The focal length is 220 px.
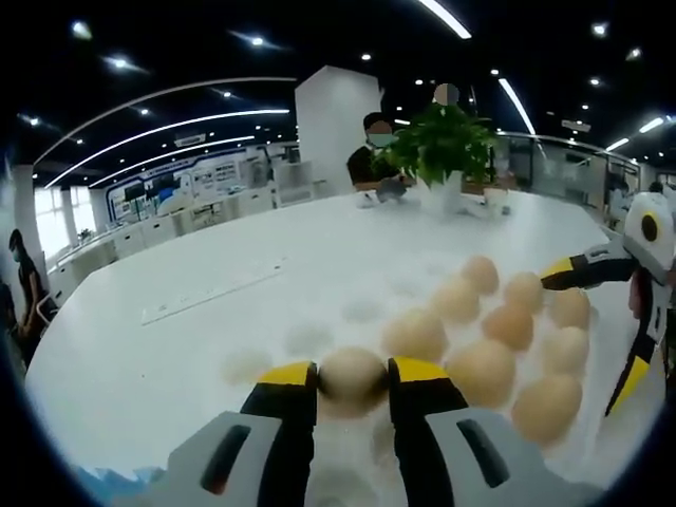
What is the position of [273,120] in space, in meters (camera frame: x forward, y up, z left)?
(4.163, 3.074, 1.664)

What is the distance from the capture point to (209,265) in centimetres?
38.5

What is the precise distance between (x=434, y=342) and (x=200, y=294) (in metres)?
0.318

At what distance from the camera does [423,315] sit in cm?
13.2

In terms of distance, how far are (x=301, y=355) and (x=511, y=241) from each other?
1.464 feet

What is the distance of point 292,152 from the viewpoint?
15.324ft

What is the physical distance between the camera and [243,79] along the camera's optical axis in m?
2.473

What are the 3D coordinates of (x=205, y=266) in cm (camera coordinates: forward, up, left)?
(38.4, -1.8, 28.3)

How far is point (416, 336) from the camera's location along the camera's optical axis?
125 millimetres

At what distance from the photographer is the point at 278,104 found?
3.680 metres

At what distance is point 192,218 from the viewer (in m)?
2.167

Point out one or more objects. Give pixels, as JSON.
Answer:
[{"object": "white egg tray", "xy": [317, 465]}]

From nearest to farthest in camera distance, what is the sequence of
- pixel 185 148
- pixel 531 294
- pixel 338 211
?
pixel 531 294, pixel 338 211, pixel 185 148

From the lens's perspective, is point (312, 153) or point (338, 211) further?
point (312, 153)

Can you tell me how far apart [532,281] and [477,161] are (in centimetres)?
50.6

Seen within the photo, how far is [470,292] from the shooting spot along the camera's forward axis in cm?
16.3

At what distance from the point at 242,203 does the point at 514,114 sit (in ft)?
17.730

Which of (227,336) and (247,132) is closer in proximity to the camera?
(227,336)
